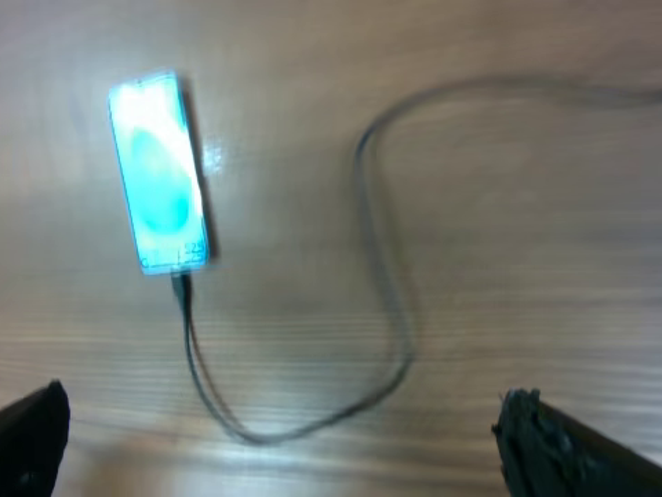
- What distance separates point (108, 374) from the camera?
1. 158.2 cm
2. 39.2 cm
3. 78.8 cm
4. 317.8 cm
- 2
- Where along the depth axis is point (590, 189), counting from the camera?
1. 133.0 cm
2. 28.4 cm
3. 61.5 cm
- 2
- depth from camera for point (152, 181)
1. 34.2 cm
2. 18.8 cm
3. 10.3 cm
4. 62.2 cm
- 1
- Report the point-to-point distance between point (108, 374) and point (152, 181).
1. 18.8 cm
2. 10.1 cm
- 1
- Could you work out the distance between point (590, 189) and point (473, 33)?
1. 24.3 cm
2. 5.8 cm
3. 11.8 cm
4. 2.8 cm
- 3
